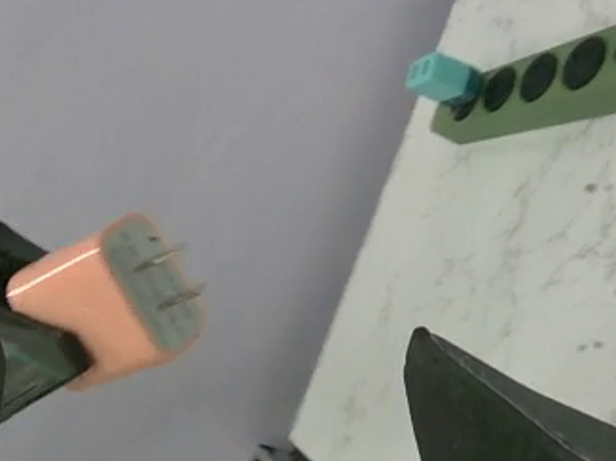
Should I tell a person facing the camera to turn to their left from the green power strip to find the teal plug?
no

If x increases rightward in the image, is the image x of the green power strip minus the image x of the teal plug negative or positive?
positive

